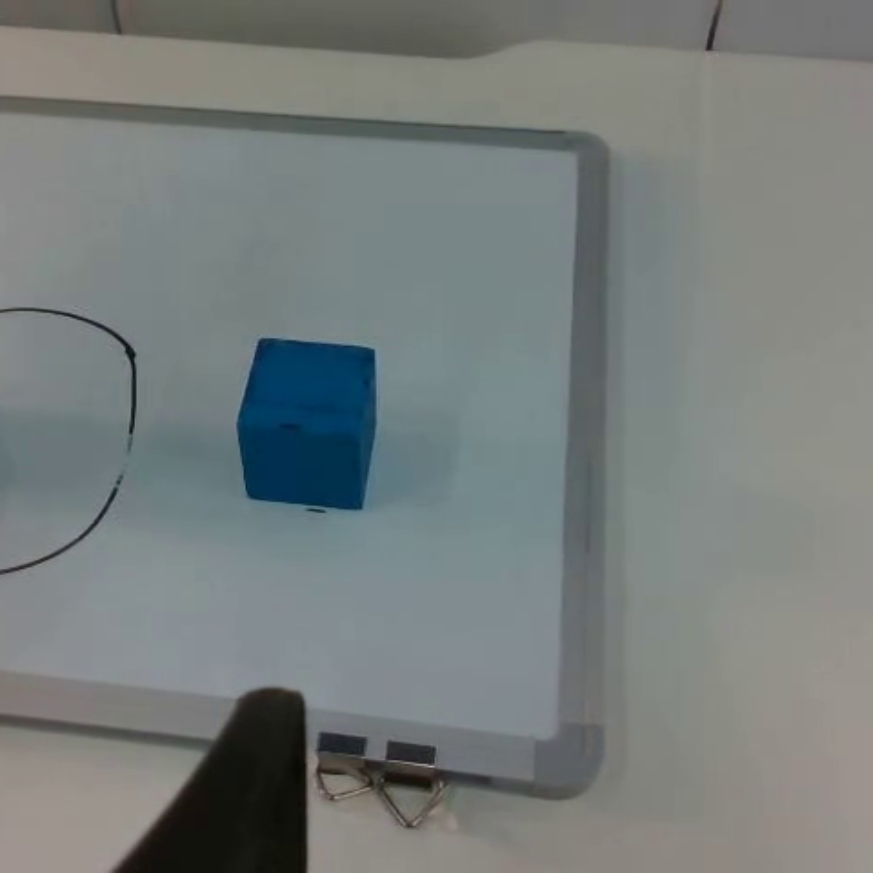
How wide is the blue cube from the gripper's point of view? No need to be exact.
Around 5 centimeters across.
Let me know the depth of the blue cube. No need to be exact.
Roughly 44 centimeters from the viewpoint.
